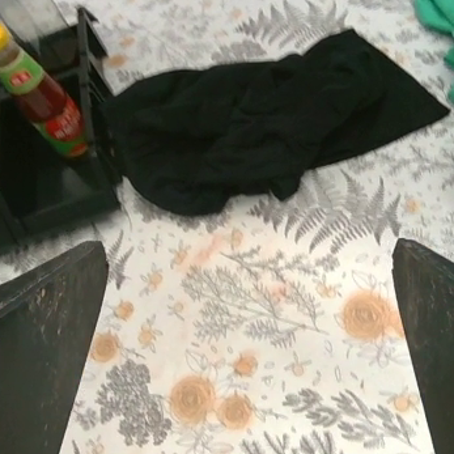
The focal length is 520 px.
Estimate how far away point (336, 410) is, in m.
0.423
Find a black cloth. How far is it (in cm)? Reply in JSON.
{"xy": [209, 135], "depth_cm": 54.8}
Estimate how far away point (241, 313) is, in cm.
48.8
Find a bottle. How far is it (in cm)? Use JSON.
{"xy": [41, 98], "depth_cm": 54.4}
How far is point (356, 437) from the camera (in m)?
0.409
